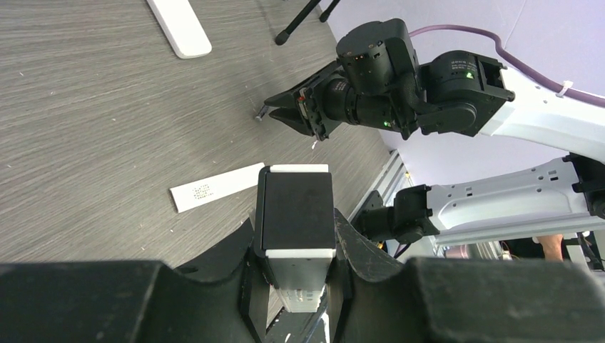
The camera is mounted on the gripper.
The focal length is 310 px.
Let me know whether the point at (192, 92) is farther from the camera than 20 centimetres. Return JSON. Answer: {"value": true}
